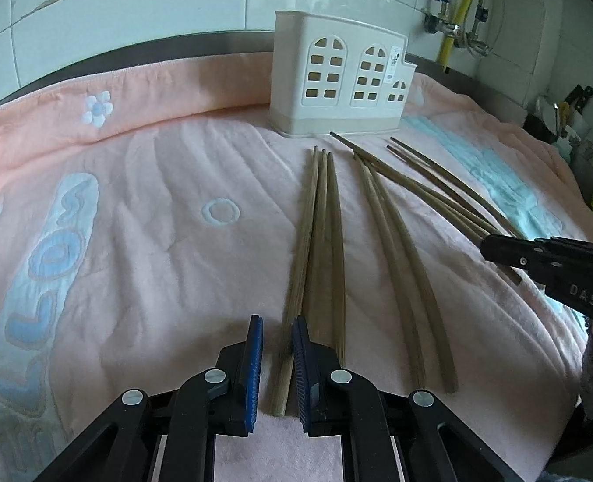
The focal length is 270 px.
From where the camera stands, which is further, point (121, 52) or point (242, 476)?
point (121, 52)

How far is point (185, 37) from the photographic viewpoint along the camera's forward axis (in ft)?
0.822

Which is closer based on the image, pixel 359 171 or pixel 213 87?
pixel 359 171

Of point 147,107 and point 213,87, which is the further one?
point 213,87

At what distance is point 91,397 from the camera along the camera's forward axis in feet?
0.283

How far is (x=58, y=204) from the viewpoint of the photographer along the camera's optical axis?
17.6 cm

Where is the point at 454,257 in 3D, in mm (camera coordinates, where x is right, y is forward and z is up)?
(123, 184, -11)

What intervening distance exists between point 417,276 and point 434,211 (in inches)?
3.41

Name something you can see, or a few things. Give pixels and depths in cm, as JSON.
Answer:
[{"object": "pink towel", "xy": [144, 258], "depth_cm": 14.9}, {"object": "cream utensil holder", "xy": [337, 87], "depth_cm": 25.9}]

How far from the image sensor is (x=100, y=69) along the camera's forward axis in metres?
0.214

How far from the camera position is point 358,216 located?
0.657ft

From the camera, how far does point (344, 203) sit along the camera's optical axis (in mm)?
209

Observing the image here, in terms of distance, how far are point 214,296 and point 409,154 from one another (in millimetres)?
280

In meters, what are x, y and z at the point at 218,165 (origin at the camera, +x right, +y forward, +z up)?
(-0.068, 0.226, 0.067)

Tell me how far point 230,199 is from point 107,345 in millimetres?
131

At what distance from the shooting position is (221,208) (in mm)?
187

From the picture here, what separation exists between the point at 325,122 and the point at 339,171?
8.2 centimetres

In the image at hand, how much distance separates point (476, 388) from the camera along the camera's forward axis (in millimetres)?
115
